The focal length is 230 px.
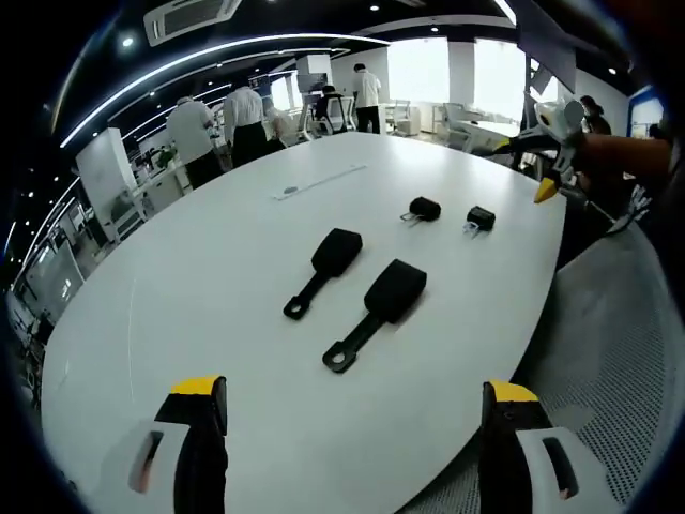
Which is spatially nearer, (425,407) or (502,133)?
(425,407)

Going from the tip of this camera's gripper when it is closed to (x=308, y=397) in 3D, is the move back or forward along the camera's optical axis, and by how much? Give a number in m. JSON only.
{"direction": "forward", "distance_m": 0.092}

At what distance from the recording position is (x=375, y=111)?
2.80 m

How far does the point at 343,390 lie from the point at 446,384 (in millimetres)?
109

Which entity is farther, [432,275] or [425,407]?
[432,275]

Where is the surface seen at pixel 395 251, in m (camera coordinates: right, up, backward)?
(0.068, 0.034, -0.352)

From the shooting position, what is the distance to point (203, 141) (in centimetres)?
188.4

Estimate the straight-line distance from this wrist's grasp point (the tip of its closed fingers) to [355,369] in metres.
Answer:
0.12

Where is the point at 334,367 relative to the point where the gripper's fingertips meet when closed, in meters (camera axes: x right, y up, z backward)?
(-0.022, -0.042, -0.109)

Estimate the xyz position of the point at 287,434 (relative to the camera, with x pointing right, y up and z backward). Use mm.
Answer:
(-65, -162, -178)

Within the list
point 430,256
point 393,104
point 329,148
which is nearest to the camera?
point 430,256

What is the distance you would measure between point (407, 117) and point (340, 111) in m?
1.59

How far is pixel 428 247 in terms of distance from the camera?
0.35 meters

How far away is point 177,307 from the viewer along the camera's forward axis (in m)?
0.31

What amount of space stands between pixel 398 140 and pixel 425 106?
146.07 inches

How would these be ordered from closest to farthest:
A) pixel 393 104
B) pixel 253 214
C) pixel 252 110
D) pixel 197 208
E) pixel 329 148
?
1. pixel 253 214
2. pixel 197 208
3. pixel 329 148
4. pixel 252 110
5. pixel 393 104

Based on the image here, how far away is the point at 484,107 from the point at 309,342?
4.27 metres

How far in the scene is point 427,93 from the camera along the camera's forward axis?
3058 millimetres

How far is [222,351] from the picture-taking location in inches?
9.83

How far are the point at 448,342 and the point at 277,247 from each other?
313 millimetres

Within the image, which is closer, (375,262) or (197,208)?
(375,262)

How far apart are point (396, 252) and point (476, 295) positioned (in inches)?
5.51

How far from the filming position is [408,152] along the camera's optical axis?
0.73 meters

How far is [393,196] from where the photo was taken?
483 millimetres

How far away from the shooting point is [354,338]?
249 mm

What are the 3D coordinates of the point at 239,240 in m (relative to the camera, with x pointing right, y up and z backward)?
(-0.232, 0.066, -0.421)

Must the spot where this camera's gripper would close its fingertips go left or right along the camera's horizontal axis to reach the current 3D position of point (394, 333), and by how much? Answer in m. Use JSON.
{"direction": "right", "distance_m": 0.045}
